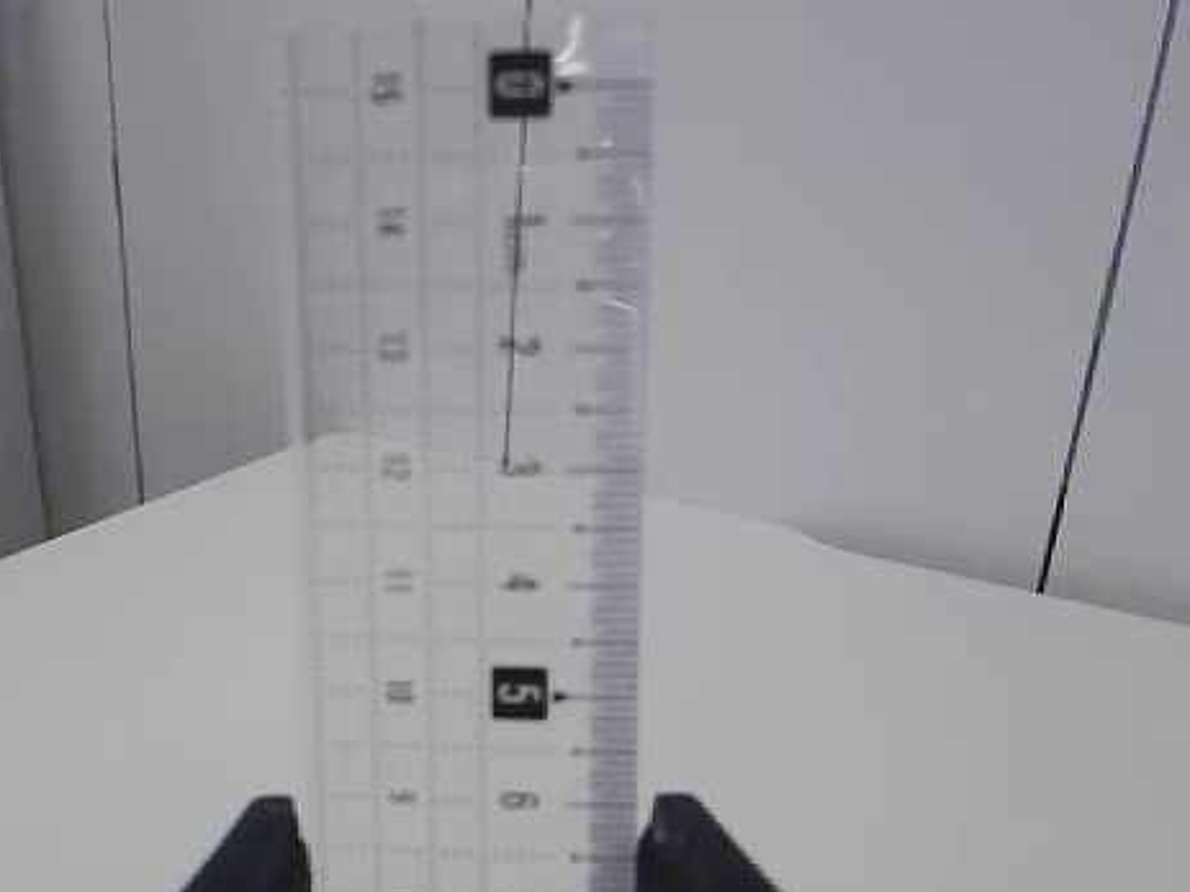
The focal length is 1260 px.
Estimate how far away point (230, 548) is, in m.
0.844
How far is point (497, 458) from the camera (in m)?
0.108
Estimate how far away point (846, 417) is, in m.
0.865
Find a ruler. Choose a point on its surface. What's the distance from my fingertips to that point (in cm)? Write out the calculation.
Where the fingertips would meet: pixel (465, 833), depth ≈ 12.1 cm
Ruler: pixel (469, 155), depth ≈ 10.4 cm
Ahead = object depth - fingertip depth = 10.4 - 12.1 = -1.7 cm
Right of the fingertips ≈ 0.0 cm
Down from the fingertips ≈ -5.9 cm
Distance = √(ahead² + right² + down²) = √((-1.7)² + 0.0² + (-5.9)²) = 6.1 cm
